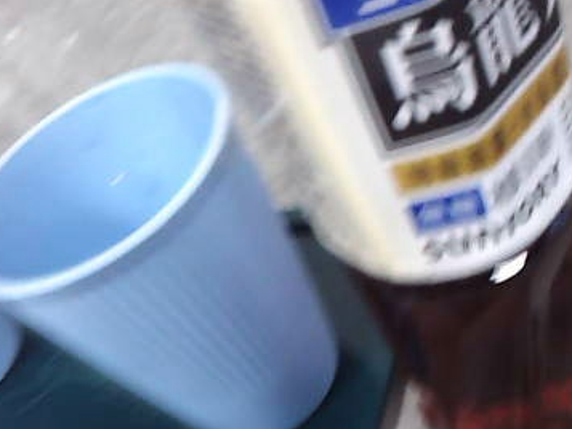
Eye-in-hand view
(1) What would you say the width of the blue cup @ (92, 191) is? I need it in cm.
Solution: 7.9 cm
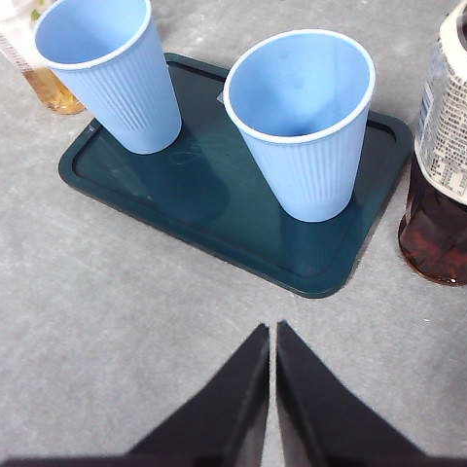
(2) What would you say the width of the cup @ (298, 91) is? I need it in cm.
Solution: 7.7 cm
